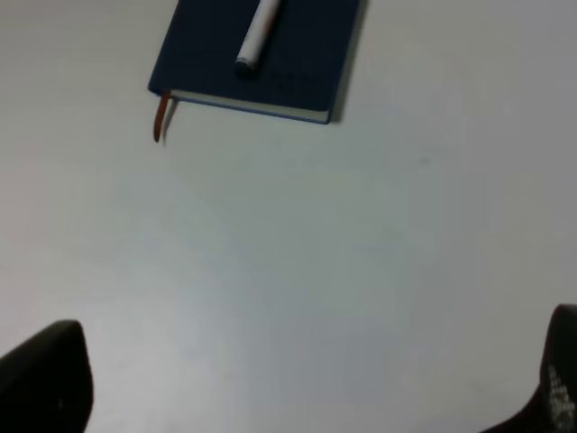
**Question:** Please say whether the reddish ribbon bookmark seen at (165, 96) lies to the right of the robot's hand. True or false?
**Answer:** false

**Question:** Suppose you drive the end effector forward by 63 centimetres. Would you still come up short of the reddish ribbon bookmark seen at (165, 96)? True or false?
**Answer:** false

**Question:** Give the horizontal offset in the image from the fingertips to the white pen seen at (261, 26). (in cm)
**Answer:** left by 2.6 centimetres

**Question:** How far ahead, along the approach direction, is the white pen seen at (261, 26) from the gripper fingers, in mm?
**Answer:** 351 millimetres

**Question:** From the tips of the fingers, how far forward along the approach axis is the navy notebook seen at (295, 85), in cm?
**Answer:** 33.0 centimetres

